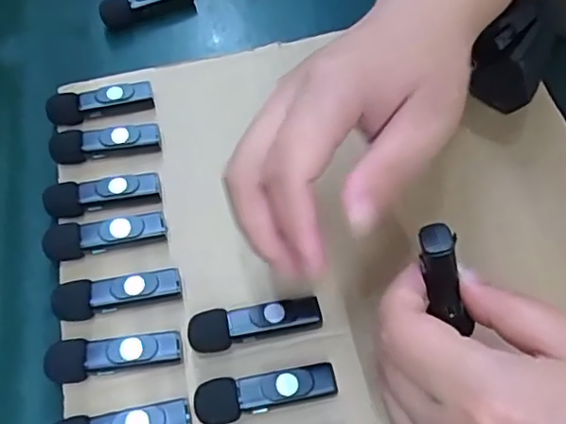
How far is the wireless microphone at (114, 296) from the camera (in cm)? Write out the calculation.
Edge pixels: (51, 306), (181, 280)
Physical size parallel to the image plane ≈ 6.7 cm
Apparent size = √((181 − 51)² + (306 − 280)²) = 133 px
Focal length ≈ 590 px
Distance = focal length × physical size / apparent size = 590 × 6.7 / 133 = 29.7 cm
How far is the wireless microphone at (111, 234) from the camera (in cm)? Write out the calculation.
Edge pixels: (42, 247), (164, 219)
Physical size parallel to the image plane ≈ 6.7 cm
Apparent size = √((164 − 42)² + (247 − 219)²) = 125 px
Distance = focal length × physical size / apparent size = 590 × 6.7 / 125 = 31.6 cm
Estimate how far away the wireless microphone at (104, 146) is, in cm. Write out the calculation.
Edge pixels: (49, 149), (160, 135)
Physical size parallel to the image plane ≈ 6.7 cm
Apparent size = √((160 − 49)² + (149 − 135)²) = 112 px
Distance = focal length × physical size / apparent size = 590 × 6.7 / 112 = 35.3 cm
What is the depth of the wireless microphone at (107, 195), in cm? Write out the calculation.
Edge pixels: (43, 203), (161, 188)
Physical size parallel to the image plane ≈ 6.6 cm
Apparent size = √((161 − 43)² + (203 − 188)²) = 119 px
Distance = focal length × physical size / apparent size = 590 × 6.6 / 119 = 32.7 cm
